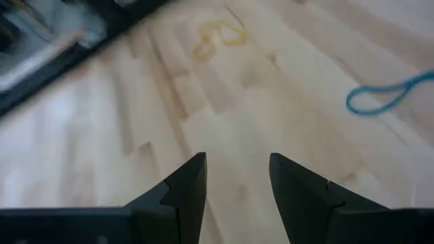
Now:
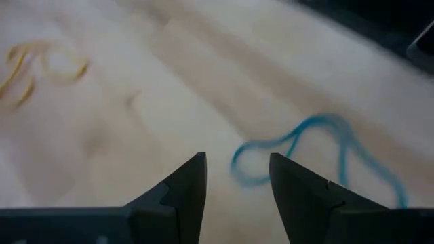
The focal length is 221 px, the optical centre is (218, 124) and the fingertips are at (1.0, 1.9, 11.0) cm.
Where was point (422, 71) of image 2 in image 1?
out of view
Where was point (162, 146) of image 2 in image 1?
[295, 86]
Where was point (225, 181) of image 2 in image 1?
[340, 111]
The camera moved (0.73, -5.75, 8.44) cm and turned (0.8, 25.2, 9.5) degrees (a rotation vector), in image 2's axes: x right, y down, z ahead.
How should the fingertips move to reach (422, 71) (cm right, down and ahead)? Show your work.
In image 1: out of view, so can't triangulate
Depth ≈ 17.2 cm
Right of the camera ≈ 16.1 cm
Down from the camera ≈ -4.2 cm
Offset = (right, down, depth) − fingertips = (16.1, -4.2, 17.2) − (1.0, 1.9, 11.0) = (15.1, -6.1, 6.2) cm
If I closed now, would that point be between the fingertips? no
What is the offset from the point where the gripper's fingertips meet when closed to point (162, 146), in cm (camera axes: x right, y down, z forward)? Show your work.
In image 1: (295, 86)
Lens distortion: small
Corrected for the turn = (295, 86) rotated by (-0.8, -25.2, -9.5) degrees = (189, 87)
Shift in y = 87 − 146 = -59 px
Pixels from centre = 87 − 124 = -37 px
Depth = (focal length × move down − pixels from centre × move ahead) ÷ shift = (221 × (-5.75) − (-37) × 8.44) ÷ (-59) = (-1270.75 − (-312.28)) ÷ (-59) = -958.47 ÷ (-59) = 16.2 cm
Right of the camera = (x − centre x) × depth ÷ focal length = (162 − 218) × 16.2 ÷ 221 = -4.1 cm
Down from the camera = (y − centre y) × depth ÷ focal length = (146 − 124) × 16.2 ÷ 221 = 1.6 cm
Offset = (right, down, depth) − fingertips = (-4.1, 1.6, 16.2) − (1.0, 1.9, 11.0) = (-5.1, -0.3, 5.2) cm
If I closed now, would that point be between the fingertips? no
